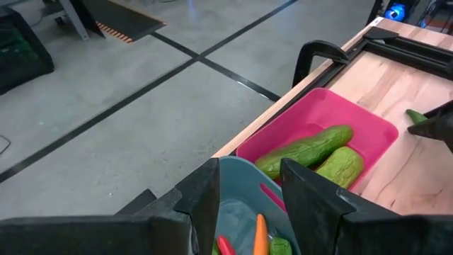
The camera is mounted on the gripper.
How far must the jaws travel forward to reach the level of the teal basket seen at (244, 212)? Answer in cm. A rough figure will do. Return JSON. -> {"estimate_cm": 14}
